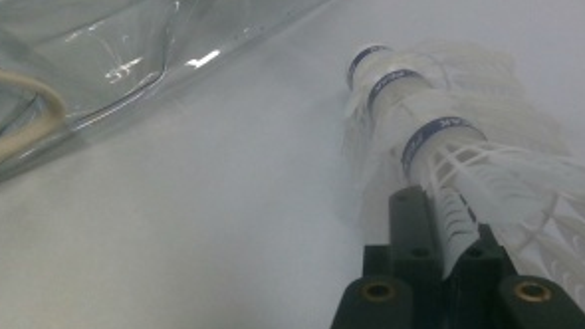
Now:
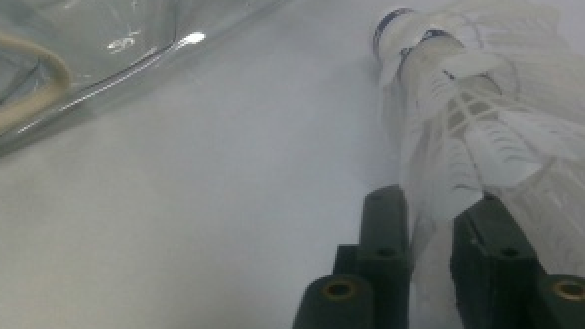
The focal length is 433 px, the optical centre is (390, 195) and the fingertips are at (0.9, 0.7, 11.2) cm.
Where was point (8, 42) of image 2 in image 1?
[7, 77]
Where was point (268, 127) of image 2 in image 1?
[249, 156]
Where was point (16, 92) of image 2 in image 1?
[15, 123]
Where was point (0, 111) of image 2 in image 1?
[0, 141]
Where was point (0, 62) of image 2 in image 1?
[2, 94]
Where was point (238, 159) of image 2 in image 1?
[220, 186]
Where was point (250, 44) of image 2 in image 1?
[236, 76]
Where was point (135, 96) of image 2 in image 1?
[126, 125]
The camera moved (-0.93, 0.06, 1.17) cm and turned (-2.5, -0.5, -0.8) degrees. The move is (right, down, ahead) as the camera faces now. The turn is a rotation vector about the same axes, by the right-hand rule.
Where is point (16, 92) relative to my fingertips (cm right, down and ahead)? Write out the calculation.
Match in image 1: (15, 123)
Lens distortion: small
Corrected for the turn = (15, 123) rotated by (2.5, 0.5, 0.8) degrees = (20, 99)
Disparity in y = 99 - 92 = 7 px, too small to triangulate
Estimated depth ≈ 19.6 cm
Right of the camera ≈ -17.1 cm
Down from the camera ≈ -4.7 cm
Offset = (right, down, depth) - fingertips = (-17.1, -4.7, 19.6) - (0.9, 0.7, 11.2) = (-18.0, -5.4, 8.4) cm
Between the fingers? no
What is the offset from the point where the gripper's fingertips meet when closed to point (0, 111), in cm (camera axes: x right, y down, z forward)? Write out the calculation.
Match in image 1: (0, 141)
Lens distortion: small
Corrected for the turn = (0, 141) rotated by (2.5, 0.5, 0.8) degrees = (5, 117)
Disparity in y = 117 - 111 = 6 px, too small to triangulate
Estimated depth ≈ 18.2 cm
Right of the camera = (x - centre x) * depth / focal length = (0 - 390) * 18.2 / 433 = -16.4 cm
Down from the camera = (y - centre y) * depth / focal length = (111 - 195) * 18.2 / 433 = -3.5 cm
Offset = (right, down, depth) - fingertips = (-16.4, -3.5, 18.2) - (0.9, 0.7, 11.2) = (-17.3, -4.2, 7.0) cm
Between the fingers? no
